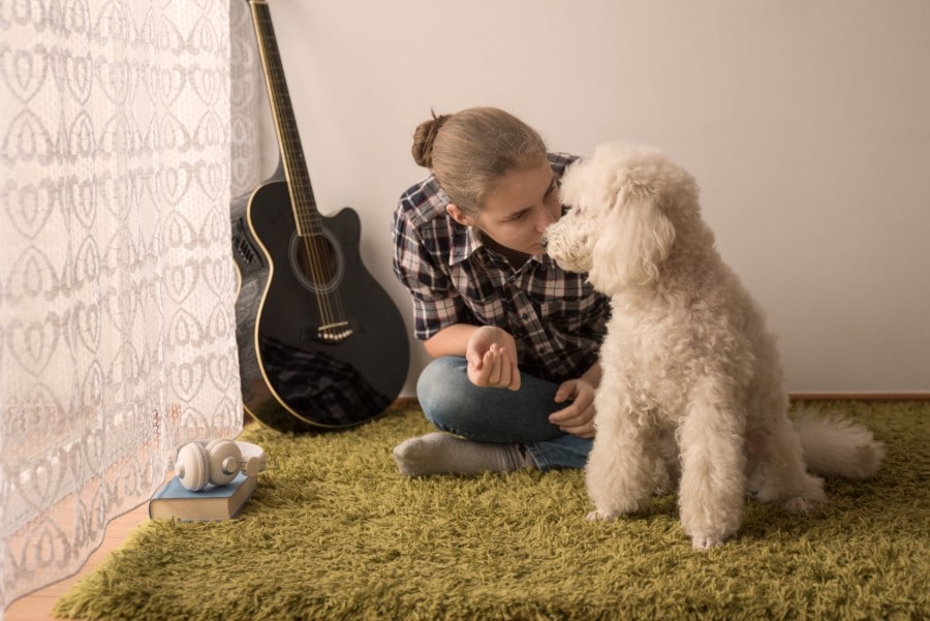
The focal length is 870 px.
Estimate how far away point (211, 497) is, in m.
1.75
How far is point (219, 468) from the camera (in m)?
1.78
